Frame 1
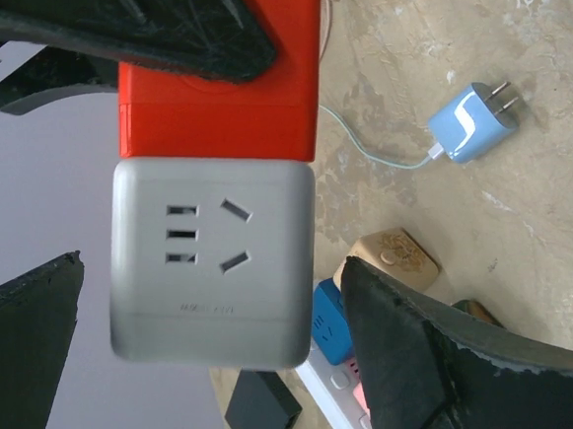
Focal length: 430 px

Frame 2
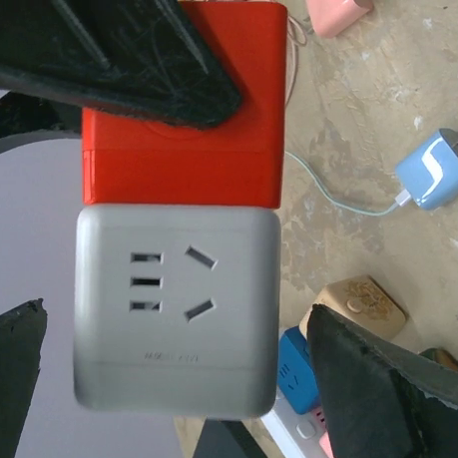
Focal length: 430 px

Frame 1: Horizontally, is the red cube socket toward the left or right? left
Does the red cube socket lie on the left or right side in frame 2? left
